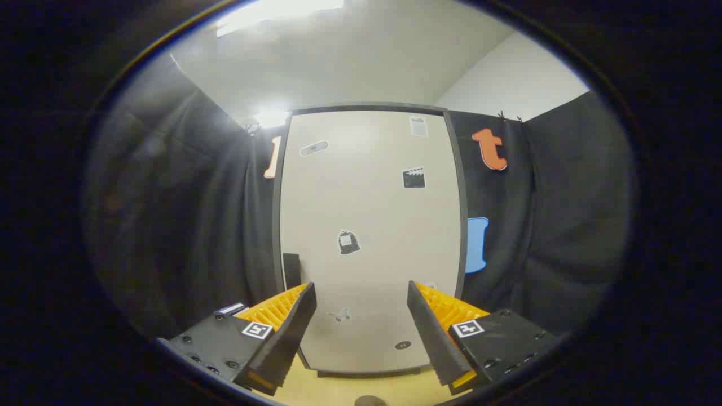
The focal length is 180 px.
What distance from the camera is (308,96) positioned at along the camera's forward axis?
1.543m

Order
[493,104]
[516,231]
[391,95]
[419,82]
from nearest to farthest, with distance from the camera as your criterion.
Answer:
[516,231] < [493,104] < [419,82] < [391,95]

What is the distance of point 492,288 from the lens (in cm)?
71.4

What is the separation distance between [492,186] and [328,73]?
1685 millimetres

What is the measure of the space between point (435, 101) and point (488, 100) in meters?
0.913

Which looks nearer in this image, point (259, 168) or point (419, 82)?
point (259, 168)

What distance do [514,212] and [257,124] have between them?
5.481 feet

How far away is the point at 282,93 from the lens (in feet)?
4.545

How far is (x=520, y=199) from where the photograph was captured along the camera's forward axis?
69.1 cm

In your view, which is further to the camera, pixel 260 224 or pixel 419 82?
pixel 419 82

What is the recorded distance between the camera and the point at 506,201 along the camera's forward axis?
731mm

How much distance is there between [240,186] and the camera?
88.7 cm

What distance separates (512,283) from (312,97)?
2458mm

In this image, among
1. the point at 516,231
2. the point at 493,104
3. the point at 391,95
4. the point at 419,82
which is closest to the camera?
the point at 516,231

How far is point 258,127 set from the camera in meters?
0.988

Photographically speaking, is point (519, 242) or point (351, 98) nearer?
point (519, 242)

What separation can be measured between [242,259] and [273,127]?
0.956 metres

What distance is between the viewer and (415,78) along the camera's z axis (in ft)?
4.241

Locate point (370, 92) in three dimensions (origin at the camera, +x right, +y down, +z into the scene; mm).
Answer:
(51, -1425, 1567)

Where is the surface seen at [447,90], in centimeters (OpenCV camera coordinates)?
(85.1, -143.5, 138.9)

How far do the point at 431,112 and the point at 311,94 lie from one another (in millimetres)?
1820

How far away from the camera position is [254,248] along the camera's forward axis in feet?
2.819

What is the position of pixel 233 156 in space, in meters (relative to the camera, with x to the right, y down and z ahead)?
(-0.750, -0.351, 0.810)
